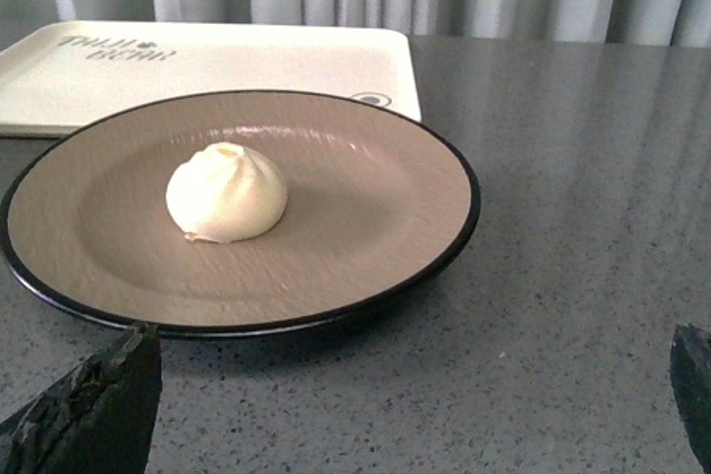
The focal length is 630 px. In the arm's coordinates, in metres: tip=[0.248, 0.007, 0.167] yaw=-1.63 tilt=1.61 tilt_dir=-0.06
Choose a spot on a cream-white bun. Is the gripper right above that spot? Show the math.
Cream-white bun: pixel (226, 195)
Where the gripper would land: below the image
Offset right in the image ≈ -0.066 m
Offset up in the image ≈ 0.177 m
Image right, in the arm's axes = (cos(yaw), sin(yaw)) = (cos(-1.63), sin(-1.63)) = (-0.059, -0.998)
Image up, in the arm's axes = (-sin(yaw), cos(yaw)) = (0.998, -0.059)
Move = offset right · image right + offset up · image up = -0.066 · (-0.059, -0.998) + 0.177 · (0.998, -0.059) = (0.181, 0.055) m
New position = tip + move = (0.248, 0.007) + (0.181, 0.055) = (0.429, 0.062) m
Length of the move = √(0.181² + 0.055²) = 0.189 m
Lined up (within 0.02 m)? 0.189 ≥ 0.02, so no
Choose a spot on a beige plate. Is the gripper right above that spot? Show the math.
Beige plate: pixel (368, 177)
Where the gripper would land: below the image
Offset right in the image ≈ 0.000 m
Offset up in the image ≈ 0.235 m
Image right, in the arm's axes = (cos(yaw), sin(yaw)) = (cos(-1.63), sin(-1.63)) = (-0.059, -0.998)
Image up, in the arm's axes = (-sin(yaw), cos(yaw)) = (0.998, -0.059)
Move = offset right · image right + offset up · image up = 0.000 · (-0.059, -0.998) + 0.235 · (0.998, -0.059) = (0.235, -0.014) m
New position = tip + move = (0.248, 0.007) + (0.235, -0.014) = (0.483, -0.007) m
Length of the move = √(0.235² + (-0.014)²) = 0.235 m
Lined up (within 0.02 m)? 0.235 ≥ 0.02, so no
